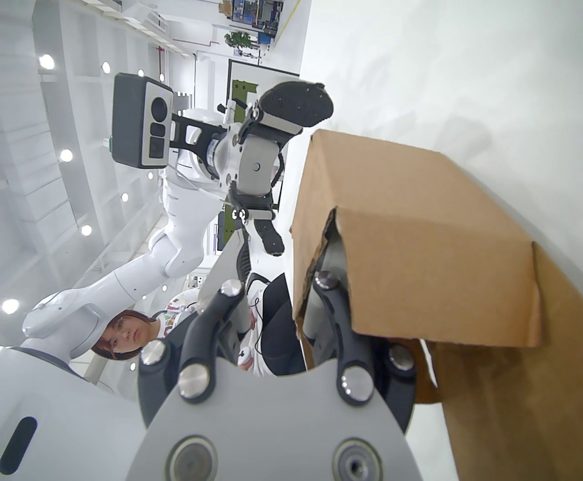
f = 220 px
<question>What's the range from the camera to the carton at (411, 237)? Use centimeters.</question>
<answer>6.8 cm</answer>
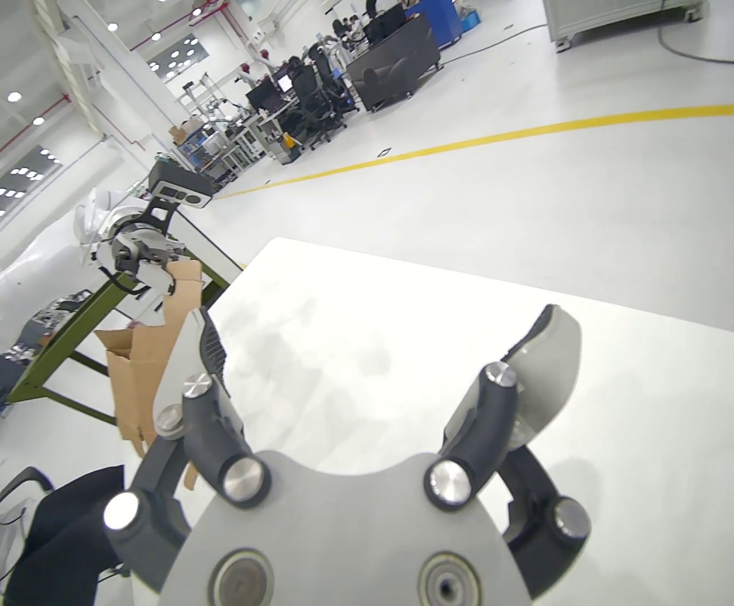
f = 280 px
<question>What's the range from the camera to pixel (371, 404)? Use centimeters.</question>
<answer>30.6 cm</answer>
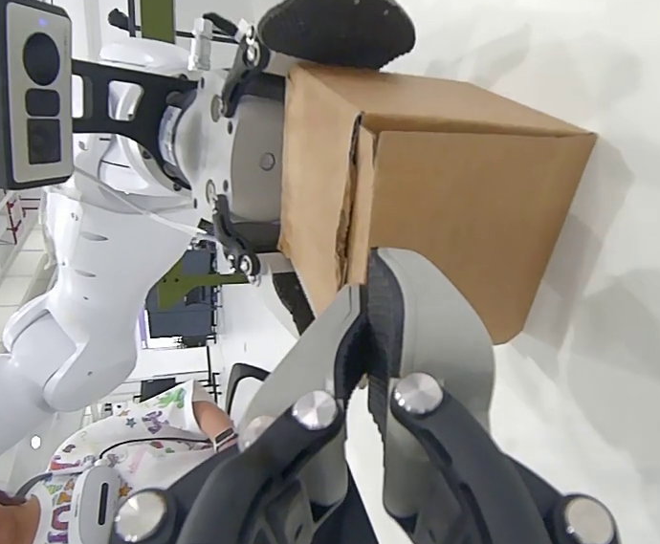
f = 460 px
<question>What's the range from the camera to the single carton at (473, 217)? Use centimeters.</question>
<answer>13.8 cm</answer>
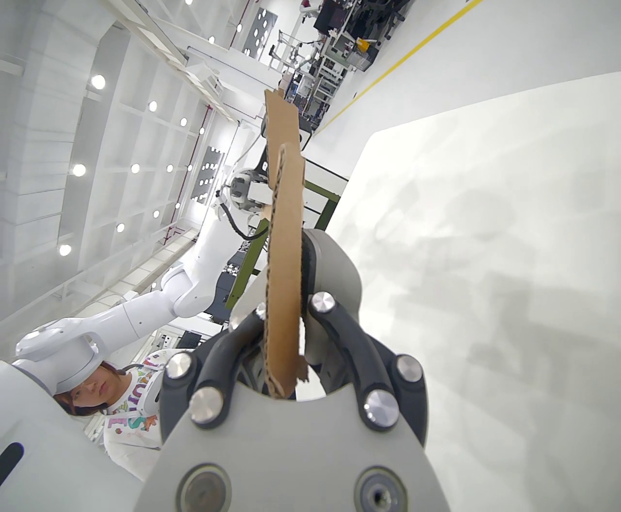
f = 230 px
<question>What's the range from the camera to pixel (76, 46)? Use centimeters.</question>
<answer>260.9 cm</answer>
